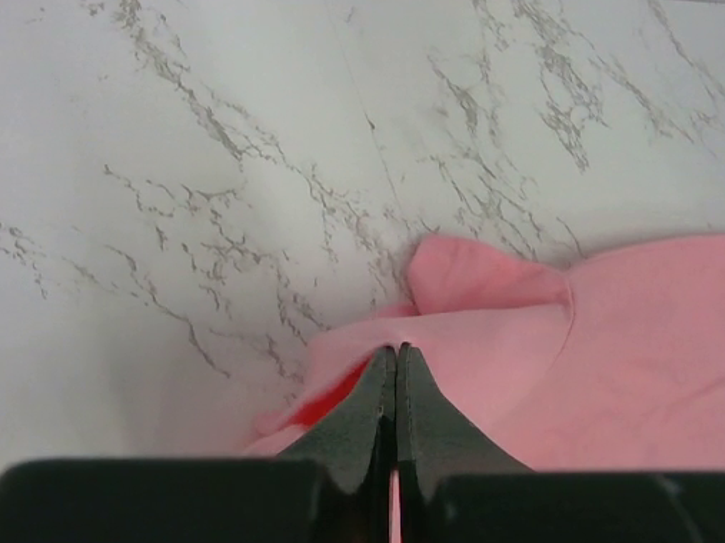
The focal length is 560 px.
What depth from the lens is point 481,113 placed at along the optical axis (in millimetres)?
336

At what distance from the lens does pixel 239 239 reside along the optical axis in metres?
0.25

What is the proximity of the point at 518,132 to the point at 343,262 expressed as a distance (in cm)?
15.5

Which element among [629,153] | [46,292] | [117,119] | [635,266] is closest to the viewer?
[46,292]

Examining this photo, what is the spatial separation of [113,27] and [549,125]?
0.833 ft

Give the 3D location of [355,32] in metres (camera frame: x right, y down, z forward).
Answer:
(-0.004, -0.131, 0.311)

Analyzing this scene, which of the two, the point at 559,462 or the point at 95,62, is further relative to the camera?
the point at 559,462

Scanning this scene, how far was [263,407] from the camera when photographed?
0.767 feet

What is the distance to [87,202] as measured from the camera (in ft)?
0.74

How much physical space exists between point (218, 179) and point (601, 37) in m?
0.32

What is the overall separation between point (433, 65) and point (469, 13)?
0.184 ft

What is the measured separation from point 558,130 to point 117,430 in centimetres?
30.7

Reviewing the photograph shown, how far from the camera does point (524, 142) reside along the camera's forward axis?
0.35 meters

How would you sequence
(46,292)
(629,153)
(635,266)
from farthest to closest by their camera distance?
(629,153) > (635,266) > (46,292)

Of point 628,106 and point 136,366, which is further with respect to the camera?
point 628,106

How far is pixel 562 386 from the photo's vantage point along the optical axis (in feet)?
1.00

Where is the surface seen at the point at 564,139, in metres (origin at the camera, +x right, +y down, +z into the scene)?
(0.133, -0.087, 0.364)

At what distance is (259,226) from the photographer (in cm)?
25.5

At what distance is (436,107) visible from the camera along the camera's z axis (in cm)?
32.2

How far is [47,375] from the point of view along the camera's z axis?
205 mm

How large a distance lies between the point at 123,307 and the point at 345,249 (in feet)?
0.33

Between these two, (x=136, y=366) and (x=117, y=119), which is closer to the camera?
(x=136, y=366)

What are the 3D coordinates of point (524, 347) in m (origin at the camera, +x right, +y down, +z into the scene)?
(0.082, 0.039, 0.279)
